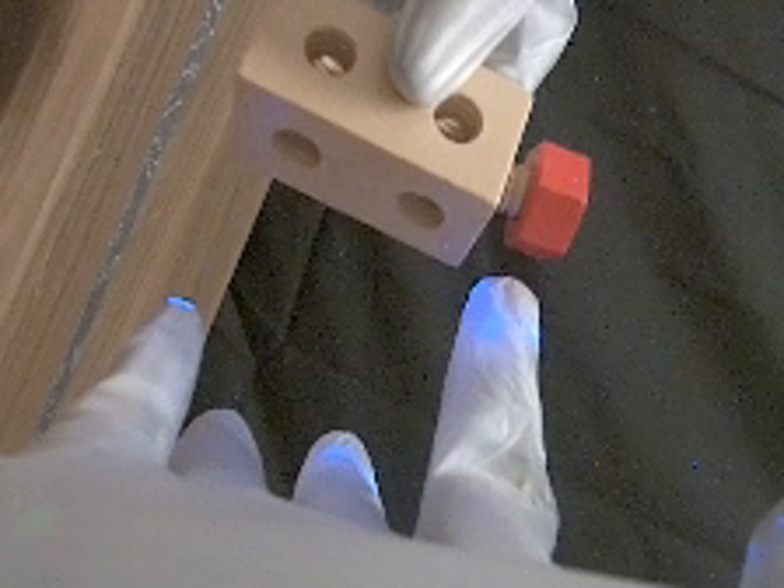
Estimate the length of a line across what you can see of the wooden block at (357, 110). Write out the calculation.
True span ≈ 6.1 cm
Opposite edges: (246, 55), (506, 185)
Span in pixels = √((506 − 246)² + (185 − 55)²) = 291 px
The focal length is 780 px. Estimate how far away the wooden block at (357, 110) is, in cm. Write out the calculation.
Distance = focal length × true span ÷ span in pixels = 780 × 6.1 ÷ 291 = 16.4 cm
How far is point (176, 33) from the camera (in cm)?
38.5
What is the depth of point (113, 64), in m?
0.340
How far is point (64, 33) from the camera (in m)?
0.296
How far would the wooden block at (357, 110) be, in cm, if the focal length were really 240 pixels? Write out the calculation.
Distance = focal length × true span ÷ span in pixels = 240 × 6.1 ÷ 291 = 5.0 cm
